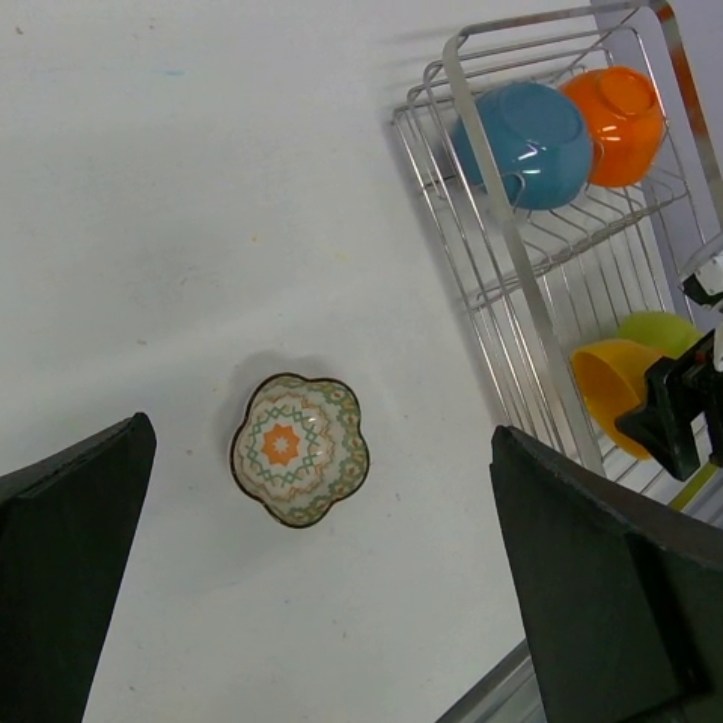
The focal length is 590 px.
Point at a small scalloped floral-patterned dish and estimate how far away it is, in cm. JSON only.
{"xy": [297, 452], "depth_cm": 40.9}
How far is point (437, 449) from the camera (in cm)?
48.5
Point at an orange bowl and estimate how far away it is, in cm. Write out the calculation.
Pixel: (615, 98)
Opposite edges: (601, 70), (638, 181)
Size in the image = sqrt((638 - 601)^2 + (181 - 70)^2) = 117 px
Actual size ≈ 10.2 cm
Depth = focal length * actual size / size in the image = 590 * 10.2 / 117 = 51.4 cm
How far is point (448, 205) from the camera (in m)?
0.51
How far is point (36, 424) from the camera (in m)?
0.33
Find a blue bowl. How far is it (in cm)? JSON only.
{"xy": [538, 136], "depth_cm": 43.4}
